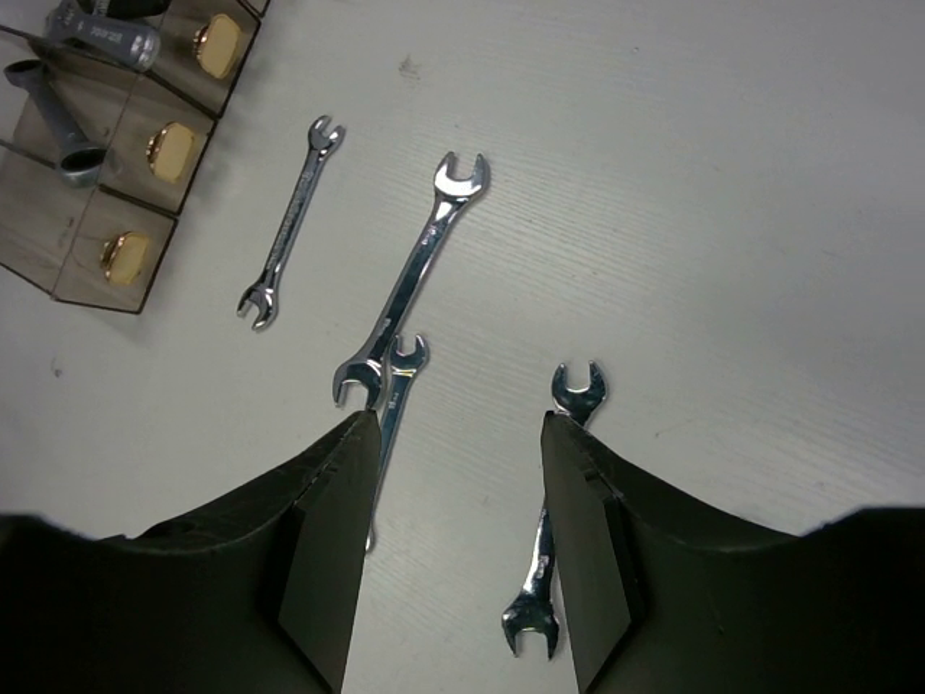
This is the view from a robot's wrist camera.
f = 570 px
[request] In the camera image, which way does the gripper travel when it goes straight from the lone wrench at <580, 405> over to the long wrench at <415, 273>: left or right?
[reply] left
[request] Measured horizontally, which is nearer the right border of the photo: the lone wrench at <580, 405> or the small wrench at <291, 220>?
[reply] the lone wrench
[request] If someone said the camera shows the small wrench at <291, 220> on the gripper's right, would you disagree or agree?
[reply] disagree
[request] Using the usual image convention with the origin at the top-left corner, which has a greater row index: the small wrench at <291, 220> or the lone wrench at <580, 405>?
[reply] the lone wrench
